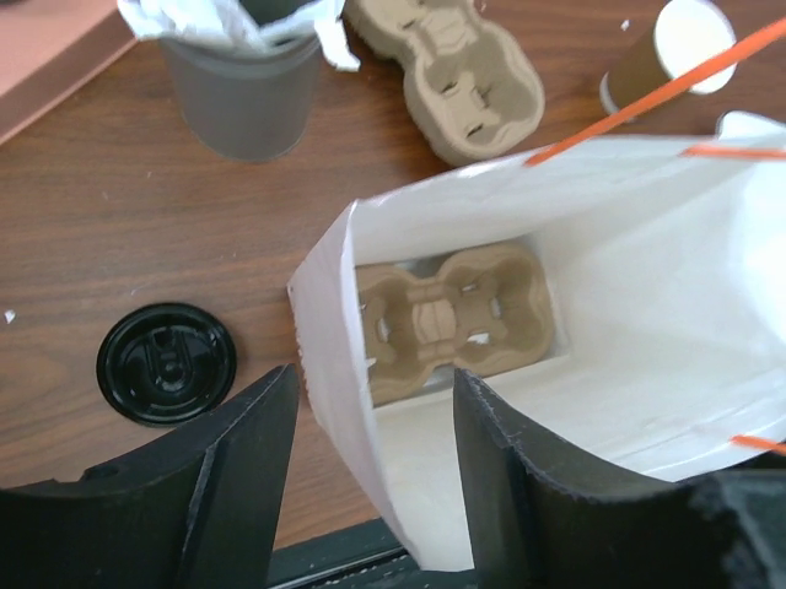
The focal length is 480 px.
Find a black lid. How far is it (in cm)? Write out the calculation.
Pixel: (167, 361)
Opposite edges: (166, 303), (166, 425)
Span in pixels = 425 - 303 = 122 px
True span: about 8.5 cm
Distance = focal length * true span / span in pixels = 480 * 8.5 / 122 = 33.4 cm
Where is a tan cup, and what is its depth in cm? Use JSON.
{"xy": [692, 31], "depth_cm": 42.5}
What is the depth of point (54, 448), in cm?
34.0
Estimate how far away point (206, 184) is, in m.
0.386
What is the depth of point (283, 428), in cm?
12.8
